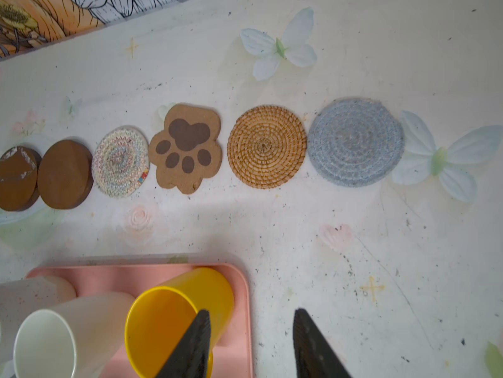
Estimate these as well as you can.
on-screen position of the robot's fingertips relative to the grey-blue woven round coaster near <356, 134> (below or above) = below
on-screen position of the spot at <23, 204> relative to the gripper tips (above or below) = above
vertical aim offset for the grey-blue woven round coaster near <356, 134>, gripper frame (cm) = 3.8 up
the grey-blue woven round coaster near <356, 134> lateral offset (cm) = 13.3 to the right
